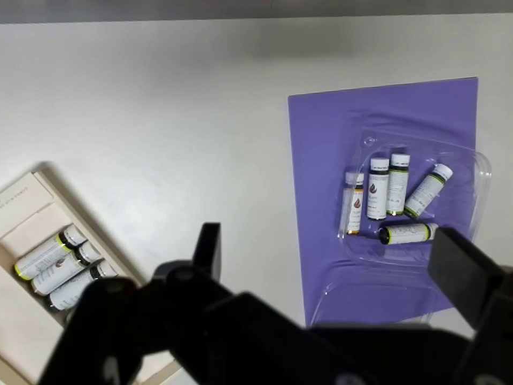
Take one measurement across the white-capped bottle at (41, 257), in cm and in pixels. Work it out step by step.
Physical size ≈ 7.7 cm
Edges: (17, 274), (79, 231)
Apparent size = √((79 - 17)² + (274 - 231)²) = 75 px
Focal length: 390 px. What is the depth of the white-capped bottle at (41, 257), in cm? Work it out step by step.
Distance = focal length · physical size / apparent size = 390 · 7.7 / 75 = 40.0 cm
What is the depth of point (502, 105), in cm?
52.9
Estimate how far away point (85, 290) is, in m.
0.108
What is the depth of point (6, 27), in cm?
38.1
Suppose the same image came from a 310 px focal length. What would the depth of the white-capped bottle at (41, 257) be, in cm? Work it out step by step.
Distance = focal length · physical size / apparent size = 310 · 7.7 / 75 = 31.8 cm
